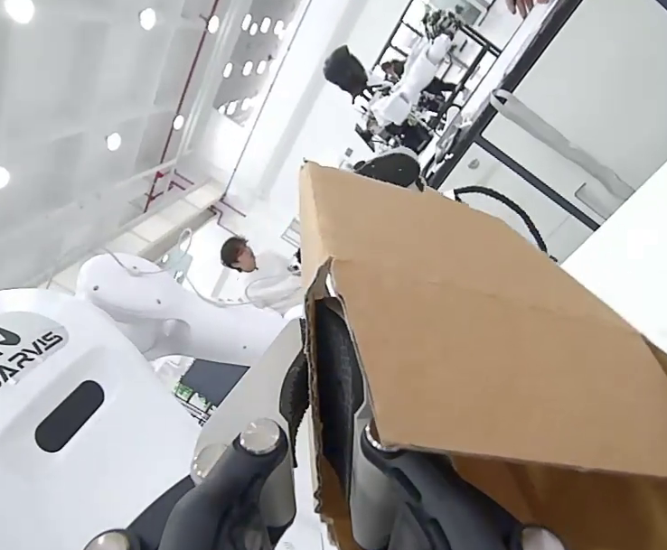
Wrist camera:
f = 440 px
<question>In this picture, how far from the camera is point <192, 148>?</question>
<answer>743.9 cm</answer>
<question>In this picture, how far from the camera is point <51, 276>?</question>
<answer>581.1 cm</answer>
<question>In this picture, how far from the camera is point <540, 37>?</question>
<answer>79.4 cm</answer>
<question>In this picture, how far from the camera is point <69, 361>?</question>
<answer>33.6 cm</answer>
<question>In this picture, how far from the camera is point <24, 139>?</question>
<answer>476.6 cm</answer>
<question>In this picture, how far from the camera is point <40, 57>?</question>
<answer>458.1 cm</answer>
